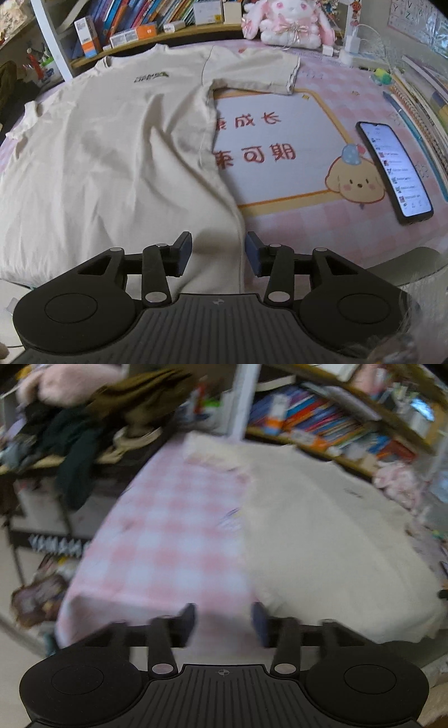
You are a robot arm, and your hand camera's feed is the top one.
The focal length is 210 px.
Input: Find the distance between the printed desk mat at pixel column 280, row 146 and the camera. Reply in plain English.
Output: The estimated depth of the printed desk mat at pixel column 280, row 146 from the camera is 9.3 inches.
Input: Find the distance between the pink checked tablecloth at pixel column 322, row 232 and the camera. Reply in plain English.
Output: The estimated depth of the pink checked tablecloth at pixel column 322, row 232 from the camera is 6.9 inches.
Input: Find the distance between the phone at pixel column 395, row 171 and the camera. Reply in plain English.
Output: The estimated depth of the phone at pixel column 395, row 171 from the camera is 7.4 inches.
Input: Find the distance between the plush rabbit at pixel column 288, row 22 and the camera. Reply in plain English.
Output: The estimated depth of the plush rabbit at pixel column 288, row 22 from the camera is 14.4 inches.
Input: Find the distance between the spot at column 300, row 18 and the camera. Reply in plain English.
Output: The estimated depth of the spot at column 300, row 18 from the camera is 13.8 inches.
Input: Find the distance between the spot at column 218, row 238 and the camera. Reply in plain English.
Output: The estimated depth of the spot at column 218, row 238 from the camera is 7.0 inches.
